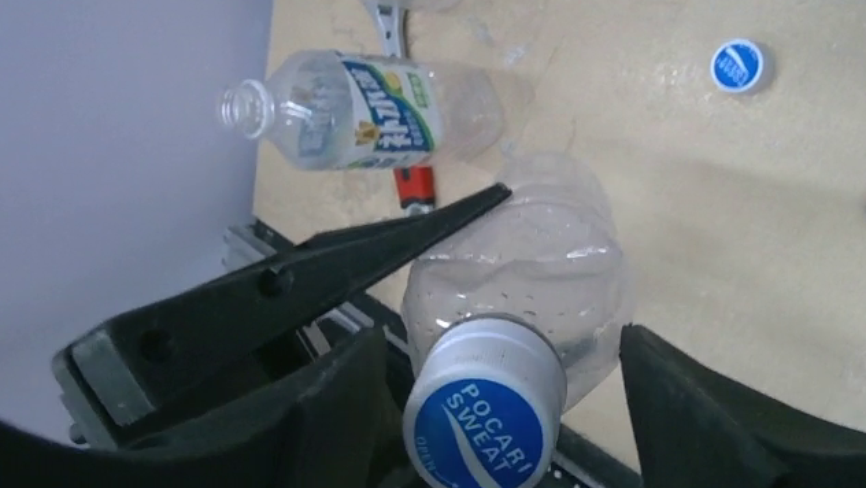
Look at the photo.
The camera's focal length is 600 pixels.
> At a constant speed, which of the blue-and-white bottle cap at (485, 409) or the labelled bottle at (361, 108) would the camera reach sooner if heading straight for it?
The blue-and-white bottle cap.
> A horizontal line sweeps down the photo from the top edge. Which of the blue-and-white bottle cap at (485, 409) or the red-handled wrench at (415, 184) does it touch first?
The red-handled wrench.
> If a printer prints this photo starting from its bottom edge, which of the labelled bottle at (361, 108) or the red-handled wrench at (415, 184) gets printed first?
The red-handled wrench.
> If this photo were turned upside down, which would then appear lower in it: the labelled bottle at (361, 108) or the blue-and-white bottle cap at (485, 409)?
The labelled bottle.
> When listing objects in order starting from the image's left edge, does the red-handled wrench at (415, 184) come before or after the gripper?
Before.
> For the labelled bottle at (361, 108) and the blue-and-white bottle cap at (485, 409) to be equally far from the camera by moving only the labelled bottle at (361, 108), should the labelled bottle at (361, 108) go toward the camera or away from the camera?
Toward the camera.
